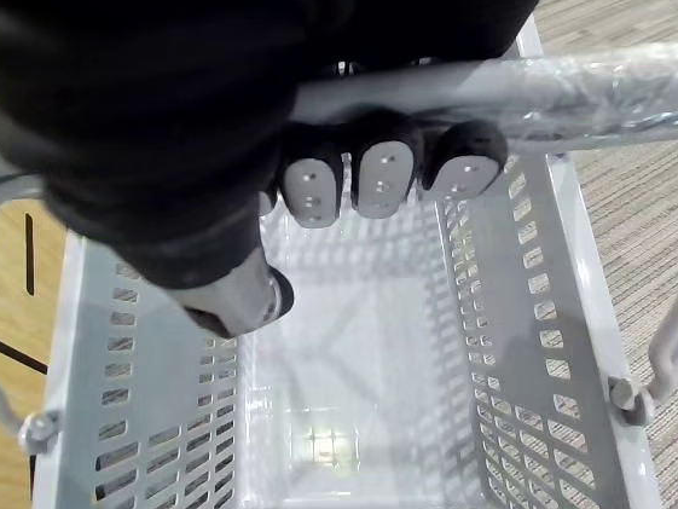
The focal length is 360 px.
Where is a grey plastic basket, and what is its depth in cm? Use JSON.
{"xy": [444, 358], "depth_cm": 31.0}
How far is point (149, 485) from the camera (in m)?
0.19
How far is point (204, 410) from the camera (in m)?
0.25
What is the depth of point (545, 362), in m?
0.17
